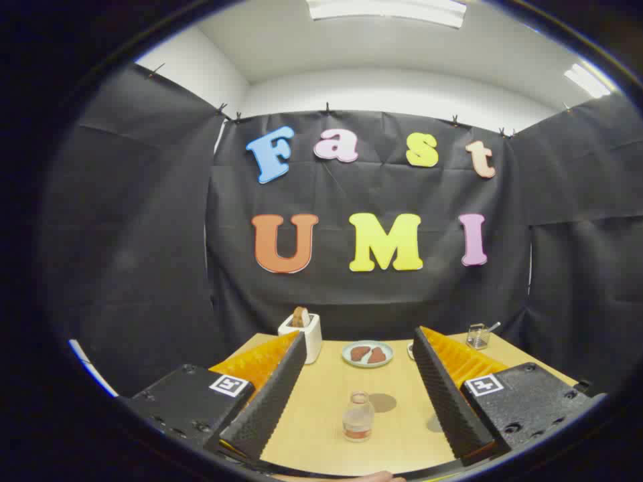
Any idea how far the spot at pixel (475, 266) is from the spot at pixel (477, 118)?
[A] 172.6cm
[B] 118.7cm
[B] 118.7cm
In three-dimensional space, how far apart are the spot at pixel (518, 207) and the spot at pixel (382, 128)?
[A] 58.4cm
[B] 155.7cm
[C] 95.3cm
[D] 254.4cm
[C] 95.3cm
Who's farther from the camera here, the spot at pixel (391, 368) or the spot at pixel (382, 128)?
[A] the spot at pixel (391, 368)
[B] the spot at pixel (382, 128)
[B] the spot at pixel (382, 128)
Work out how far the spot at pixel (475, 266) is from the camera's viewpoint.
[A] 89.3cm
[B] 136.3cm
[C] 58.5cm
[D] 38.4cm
[A] 89.3cm
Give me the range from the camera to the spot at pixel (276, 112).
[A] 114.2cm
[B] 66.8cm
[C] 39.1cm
[A] 114.2cm
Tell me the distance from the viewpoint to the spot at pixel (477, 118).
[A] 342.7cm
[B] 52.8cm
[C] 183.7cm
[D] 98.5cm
[D] 98.5cm
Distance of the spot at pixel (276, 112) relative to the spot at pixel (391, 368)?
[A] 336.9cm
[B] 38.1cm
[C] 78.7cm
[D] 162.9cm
[D] 162.9cm
